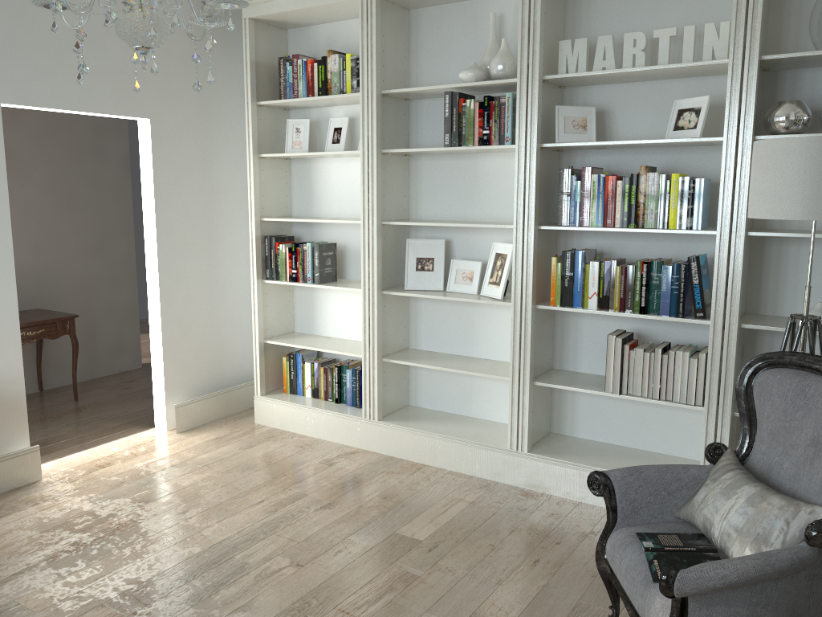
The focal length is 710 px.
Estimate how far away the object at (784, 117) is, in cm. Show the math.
Endpoints: (763, 117), (811, 117)
Real size ~ 20.4 cm
Size in pixels = 811 - 763 = 48 px
Distance = focal length * real size / size in pixels = 710 * 20.4 / 48 = 301.7 cm
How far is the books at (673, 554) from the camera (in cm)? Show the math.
Endpoints: (646, 557), (721, 557)
Real size ~ 23.7 cm
Size in pixels = 721 - 646 = 75 px
Distance = focal length * real size / size in pixels = 710 * 23.7 / 75 = 224.4 cm
